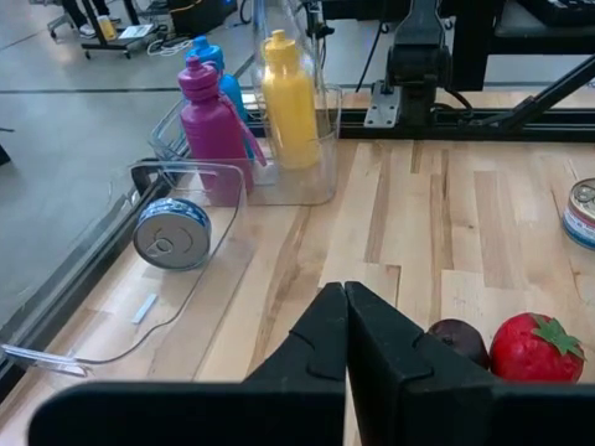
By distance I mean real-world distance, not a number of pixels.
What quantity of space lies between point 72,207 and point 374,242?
2171mm

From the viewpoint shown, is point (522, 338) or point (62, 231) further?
point (62, 231)

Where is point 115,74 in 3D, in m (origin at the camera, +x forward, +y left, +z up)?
(3.752, 1.679, 1.372)

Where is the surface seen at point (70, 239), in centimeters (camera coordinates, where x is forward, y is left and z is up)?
(199.4, 111.8, -8.3)

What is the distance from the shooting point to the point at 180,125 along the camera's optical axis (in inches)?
22.95

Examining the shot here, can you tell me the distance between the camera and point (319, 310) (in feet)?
0.281

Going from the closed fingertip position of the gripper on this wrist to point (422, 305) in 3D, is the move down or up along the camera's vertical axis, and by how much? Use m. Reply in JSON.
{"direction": "down", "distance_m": 0.064}

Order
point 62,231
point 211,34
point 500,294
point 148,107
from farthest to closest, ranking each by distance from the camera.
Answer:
point 211,34 > point 148,107 > point 62,231 > point 500,294

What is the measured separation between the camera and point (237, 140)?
1.760 ft

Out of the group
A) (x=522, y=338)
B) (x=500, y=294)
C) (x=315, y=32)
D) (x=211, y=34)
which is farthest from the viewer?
(x=211, y=34)

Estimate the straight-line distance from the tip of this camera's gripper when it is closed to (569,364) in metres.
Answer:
0.269

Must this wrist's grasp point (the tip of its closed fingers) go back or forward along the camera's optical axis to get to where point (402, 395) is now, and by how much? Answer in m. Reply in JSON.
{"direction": "back", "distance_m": 0.049}

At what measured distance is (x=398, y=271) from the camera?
1.459ft

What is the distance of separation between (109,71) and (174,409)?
4.431 m

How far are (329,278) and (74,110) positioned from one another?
11.325 ft

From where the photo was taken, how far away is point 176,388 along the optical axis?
0.036 meters

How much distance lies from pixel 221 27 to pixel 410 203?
4503 millimetres

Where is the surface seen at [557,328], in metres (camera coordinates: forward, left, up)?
(0.306, -0.204, -0.083)

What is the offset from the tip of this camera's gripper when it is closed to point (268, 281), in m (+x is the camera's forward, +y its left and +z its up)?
(0.351, 0.046, -0.047)

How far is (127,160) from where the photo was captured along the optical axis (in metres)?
2.510

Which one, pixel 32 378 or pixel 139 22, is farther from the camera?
pixel 139 22

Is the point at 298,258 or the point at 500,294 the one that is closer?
the point at 500,294

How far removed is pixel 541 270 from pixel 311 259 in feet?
0.821

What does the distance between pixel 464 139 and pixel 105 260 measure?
0.550 m

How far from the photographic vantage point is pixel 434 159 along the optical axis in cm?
59.9

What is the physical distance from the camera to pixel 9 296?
174.7 centimetres

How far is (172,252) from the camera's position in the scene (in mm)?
471
